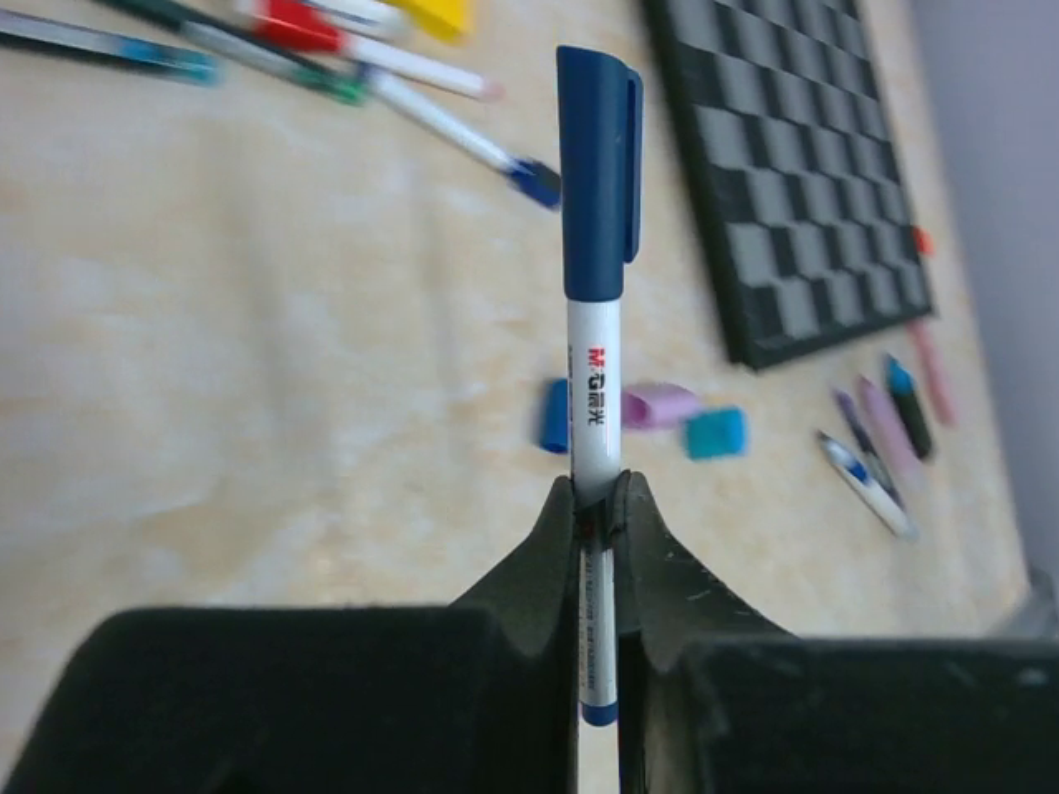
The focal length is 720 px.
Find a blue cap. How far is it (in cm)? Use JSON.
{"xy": [599, 86], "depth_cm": 11.6}
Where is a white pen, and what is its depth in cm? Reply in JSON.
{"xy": [848, 463], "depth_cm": 48.8}
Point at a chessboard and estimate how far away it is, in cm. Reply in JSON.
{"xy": [800, 202], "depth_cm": 48.3}
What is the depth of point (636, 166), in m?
0.126
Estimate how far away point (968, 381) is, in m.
0.732
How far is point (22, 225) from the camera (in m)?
0.195
